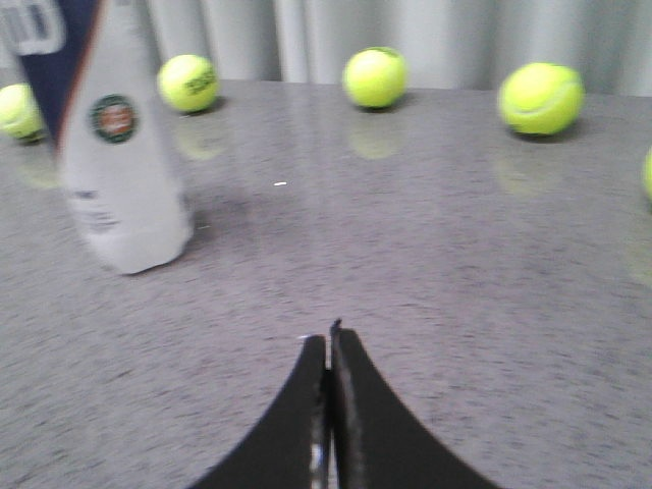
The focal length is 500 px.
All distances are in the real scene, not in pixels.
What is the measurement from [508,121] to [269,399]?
35.1 centimetres

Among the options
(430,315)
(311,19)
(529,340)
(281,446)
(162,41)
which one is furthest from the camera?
(162,41)

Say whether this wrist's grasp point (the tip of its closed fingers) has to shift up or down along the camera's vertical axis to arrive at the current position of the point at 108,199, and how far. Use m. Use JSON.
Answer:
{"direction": "up", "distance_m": 0.053}

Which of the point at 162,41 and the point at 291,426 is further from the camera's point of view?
the point at 162,41

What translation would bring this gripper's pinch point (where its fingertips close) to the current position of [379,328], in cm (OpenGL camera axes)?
(3.1, -2.5, -18.1)

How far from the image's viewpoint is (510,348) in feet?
0.905

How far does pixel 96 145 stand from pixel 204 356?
0.141m

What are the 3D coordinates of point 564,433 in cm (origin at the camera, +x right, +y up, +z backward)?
(11.2, -9.3, -23.3)

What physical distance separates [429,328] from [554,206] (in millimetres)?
164

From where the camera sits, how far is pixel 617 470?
217 mm

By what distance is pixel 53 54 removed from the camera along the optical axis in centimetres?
26.9

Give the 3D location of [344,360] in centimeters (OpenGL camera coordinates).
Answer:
(0.4, -2.5, -9.7)

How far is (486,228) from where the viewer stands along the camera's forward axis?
1.209ft

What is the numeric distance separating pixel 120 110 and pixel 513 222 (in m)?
0.278

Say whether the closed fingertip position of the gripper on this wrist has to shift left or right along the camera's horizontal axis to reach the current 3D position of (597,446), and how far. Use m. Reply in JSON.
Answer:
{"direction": "right", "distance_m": 0.120}

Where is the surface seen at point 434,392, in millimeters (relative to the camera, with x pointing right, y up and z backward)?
(57, -82, -258)

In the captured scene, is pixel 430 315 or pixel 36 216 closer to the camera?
pixel 430 315

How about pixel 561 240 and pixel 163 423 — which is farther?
pixel 561 240

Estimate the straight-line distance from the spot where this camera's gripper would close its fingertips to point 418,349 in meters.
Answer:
0.176

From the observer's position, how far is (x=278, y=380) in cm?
27.3

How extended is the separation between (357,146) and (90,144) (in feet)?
0.890

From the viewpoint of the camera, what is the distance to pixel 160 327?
12.45 inches

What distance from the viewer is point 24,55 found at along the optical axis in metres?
0.269

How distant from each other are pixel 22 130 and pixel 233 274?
1.296 feet

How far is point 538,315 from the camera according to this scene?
0.294m

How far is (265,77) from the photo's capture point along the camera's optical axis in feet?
2.384

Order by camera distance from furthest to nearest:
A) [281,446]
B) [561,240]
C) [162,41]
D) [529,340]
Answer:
1. [162,41]
2. [561,240]
3. [529,340]
4. [281,446]
